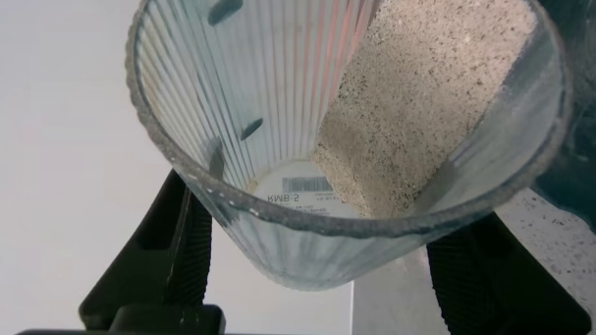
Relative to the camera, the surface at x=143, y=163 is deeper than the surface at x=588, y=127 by 0.368 metres.
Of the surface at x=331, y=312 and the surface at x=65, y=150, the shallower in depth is the surface at x=65, y=150.
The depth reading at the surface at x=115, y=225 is 0.560 metres.
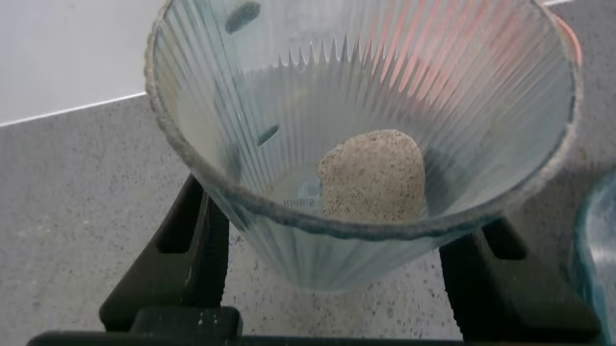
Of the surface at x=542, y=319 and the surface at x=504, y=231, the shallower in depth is the surface at x=542, y=319.
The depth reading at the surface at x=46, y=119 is 0.467 metres.
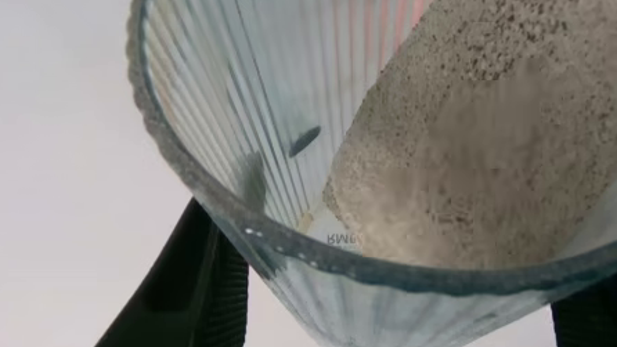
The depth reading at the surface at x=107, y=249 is 0.445 metres.
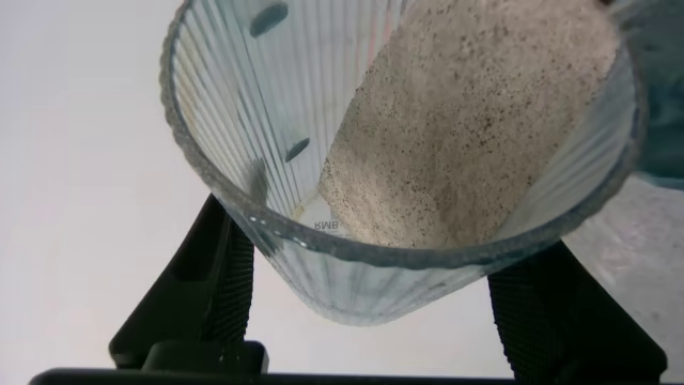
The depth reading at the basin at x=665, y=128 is 0.144 metres.
